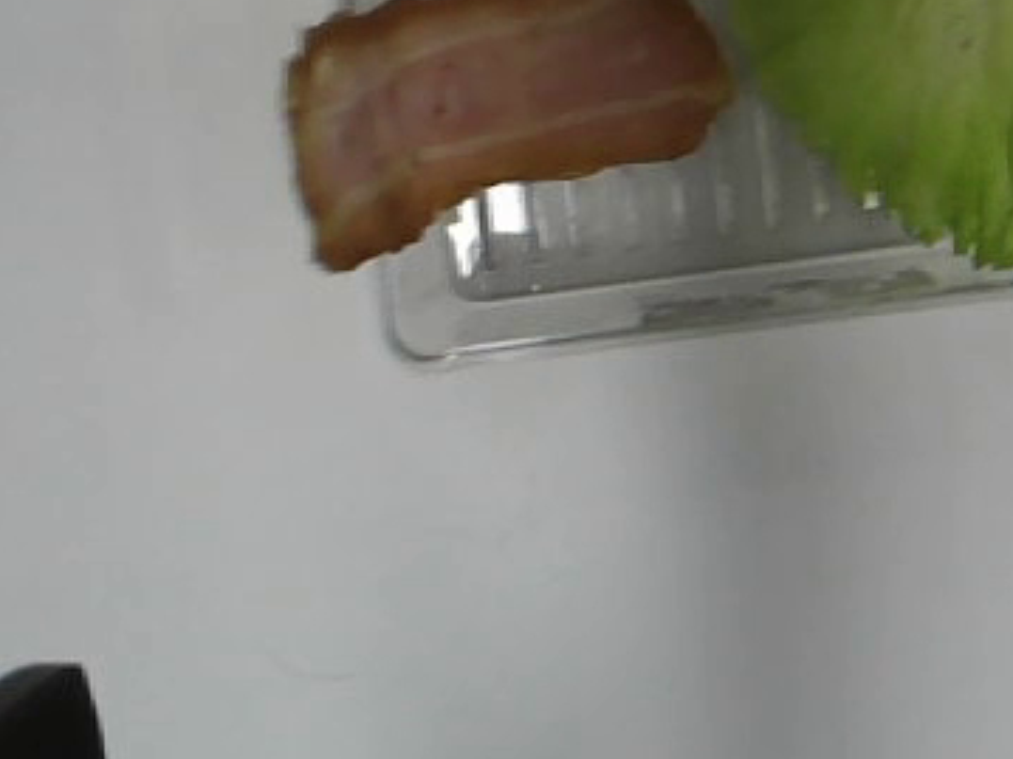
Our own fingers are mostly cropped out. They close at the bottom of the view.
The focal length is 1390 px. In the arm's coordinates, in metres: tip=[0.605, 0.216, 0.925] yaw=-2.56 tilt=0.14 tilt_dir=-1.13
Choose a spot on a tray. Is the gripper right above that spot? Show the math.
Tray: at (743, 232)
Going straight down, the gripper lands at: (633, 330)
Offset right in the image ~ 0.025 m
Offset up in the image ~ 0.023 m
Image right, in the arm's axes = (cos(yaw), sin(yaw)) = (cos(-2.56), sin(-2.56)) = (-0.836, -0.549)
Image up, in the arm's axes = (-sin(yaw), cos(yaw)) = (0.549, -0.836)
Move = offset right * image right + offset up * image up = 0.025 * (-0.836, -0.549) + 0.023 * (0.549, -0.836) = (-0.008, -0.033) m
Goal = tip + move = (0.605, 0.216) + (-0.008, -0.033) = (0.597, 0.183) m
Distance to move = sqrt((-0.008)**2 + (-0.033)**2) = 0.034 m
Lined up (within 0.02 m)? 0.034 >= 0.02, so no
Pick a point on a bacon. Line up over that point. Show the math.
Bacon: at (568, 69)
Going straight down, the gripper lands at: (633, 330)
Offset right in the image ~ -0.016 m
Offset up in the image ~ 0.058 m
Image right, in the arm's axes = (cos(yaw), sin(yaw)) = (cos(-2.56), sin(-2.56)) = (-0.836, -0.549)
Image up, in the arm's axes = (-sin(yaw), cos(yaw)) = (0.549, -0.836)
Move = offset right * image right + offset up * image up = -0.016 * (-0.836, -0.549) + 0.058 * (0.549, -0.836) = (0.045, -0.040) m
Goal = tip + move = (0.605, 0.216) + (0.045, -0.040) = (0.650, 0.176) m
Distance to move = sqrt(0.045**2 + (-0.040)**2) = 0.060 m
Lined up before moving (within 0.02 m)? 0.060 >= 0.02, so no
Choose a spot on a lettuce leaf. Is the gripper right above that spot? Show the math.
Lettuce leaf: at (969, 1)
Going straight down, the gripper lands at: (633, 330)
Offset right in the image ~ 0.064 m
Offset up in the image ~ 0.073 m
Image right, in the arm's axes = (cos(yaw), sin(yaw)) = (cos(-2.56), sin(-2.56)) = (-0.836, -0.549)
Image up, in the arm's axes = (-sin(yaw), cos(yaw)) = (0.549, -0.836)
Move = offset right * image right + offset up * image up = 0.064 * (-0.836, -0.549) + 0.073 * (0.549, -0.836) = (-0.013, -0.096) m
Goal = tip + move = (0.605, 0.216) + (-0.013, -0.096) = (0.592, 0.120) m
Distance to move = sqrt((-0.013)**2 + (-0.096)**2) = 0.097 m
Lined up (within 0.02 m)? 0.097 >= 0.02, so no
